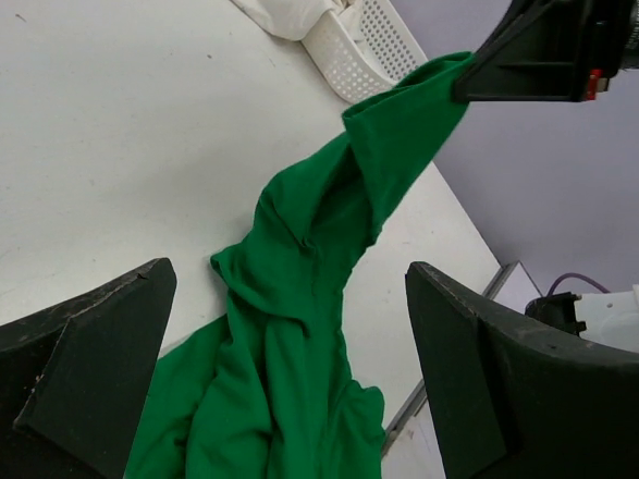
(1) Tell me the gap between the fingertips and the green cloth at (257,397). Give it in inches. Leave out the unit.
Solution: 8.3
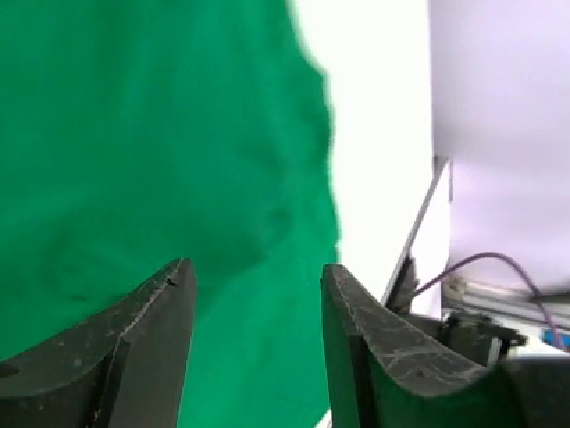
(2) Tell me the gap between the fingertips and the green cloth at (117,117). Give it in inches. Leave out the unit.
Solution: 4.0
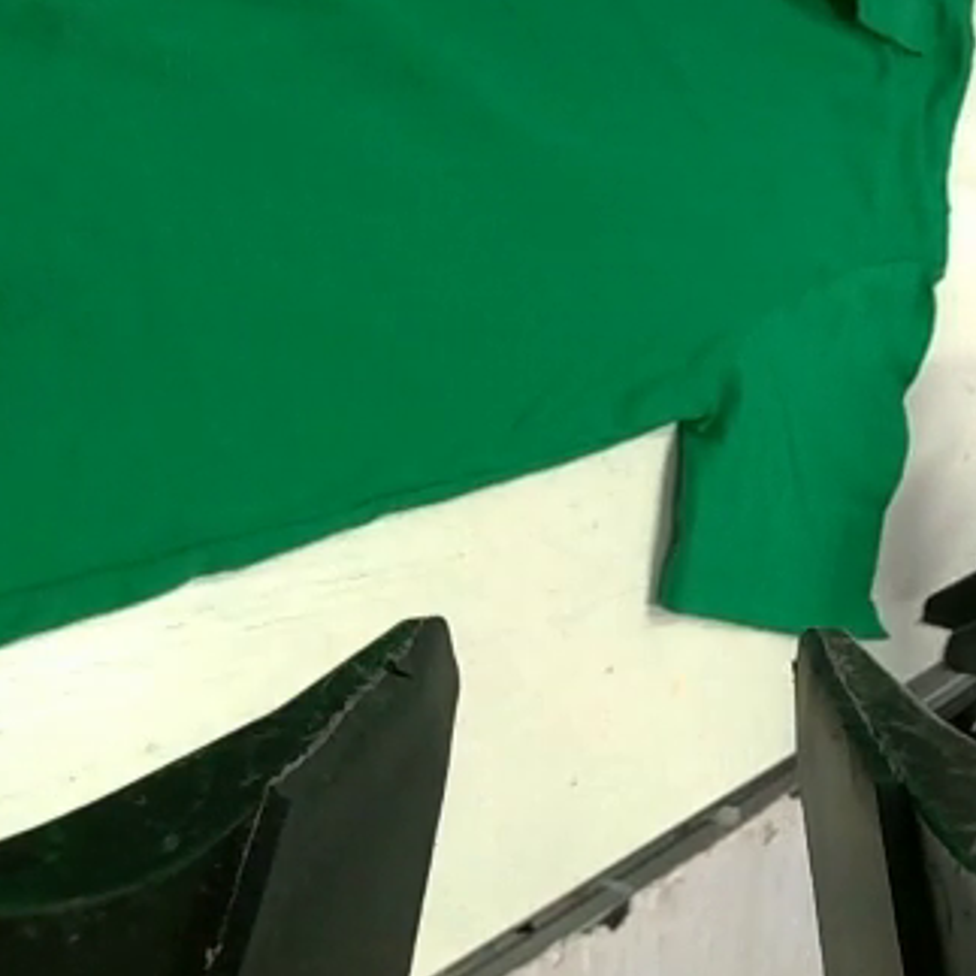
(3) Tell me the gap between the fingertips and the green cloth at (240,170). Give it in inches. Leave out the unit.
Solution: 6.5
